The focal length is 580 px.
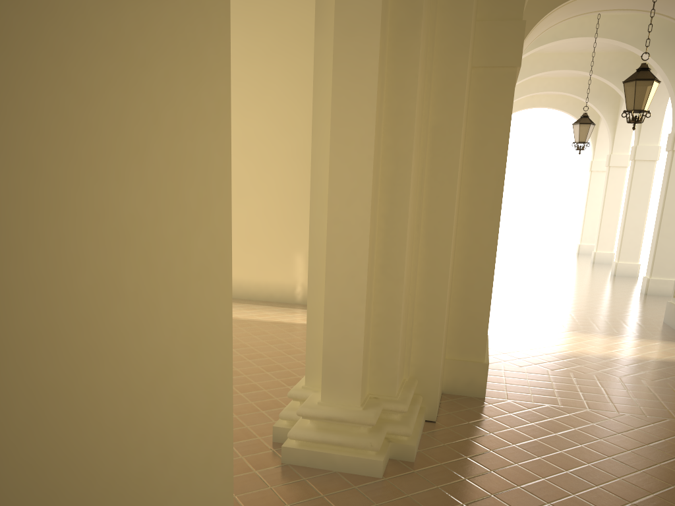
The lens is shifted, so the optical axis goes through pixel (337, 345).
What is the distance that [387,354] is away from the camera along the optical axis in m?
5.13

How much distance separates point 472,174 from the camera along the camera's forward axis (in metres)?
6.25

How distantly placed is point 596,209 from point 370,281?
2385 centimetres

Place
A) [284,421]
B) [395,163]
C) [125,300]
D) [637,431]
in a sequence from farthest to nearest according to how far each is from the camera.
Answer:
[637,431] → [284,421] → [395,163] → [125,300]

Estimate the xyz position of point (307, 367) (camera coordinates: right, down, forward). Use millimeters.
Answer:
(-278, 206, 5344)

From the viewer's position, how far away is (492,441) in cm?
558

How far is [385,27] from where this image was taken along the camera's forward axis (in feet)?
14.3

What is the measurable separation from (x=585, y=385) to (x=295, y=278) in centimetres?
622

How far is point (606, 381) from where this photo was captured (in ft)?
24.8

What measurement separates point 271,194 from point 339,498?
27.1ft

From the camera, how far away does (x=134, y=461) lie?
47cm

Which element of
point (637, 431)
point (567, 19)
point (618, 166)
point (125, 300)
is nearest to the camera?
point (125, 300)

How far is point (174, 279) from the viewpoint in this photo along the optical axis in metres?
0.51

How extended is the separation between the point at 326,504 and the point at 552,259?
2109cm

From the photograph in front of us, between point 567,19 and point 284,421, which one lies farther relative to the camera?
point 567,19

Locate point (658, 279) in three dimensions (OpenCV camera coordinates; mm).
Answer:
(8245, -1682, 14842)

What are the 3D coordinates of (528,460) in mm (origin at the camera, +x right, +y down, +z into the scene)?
(1721, 1042, 5190)

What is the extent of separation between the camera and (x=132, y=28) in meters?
0.41

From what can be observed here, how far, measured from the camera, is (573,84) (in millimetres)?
20989

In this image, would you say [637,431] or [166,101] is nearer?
[166,101]

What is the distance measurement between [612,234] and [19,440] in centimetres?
2433

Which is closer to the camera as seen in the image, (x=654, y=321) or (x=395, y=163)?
(x=395, y=163)

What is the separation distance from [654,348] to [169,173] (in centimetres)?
1043
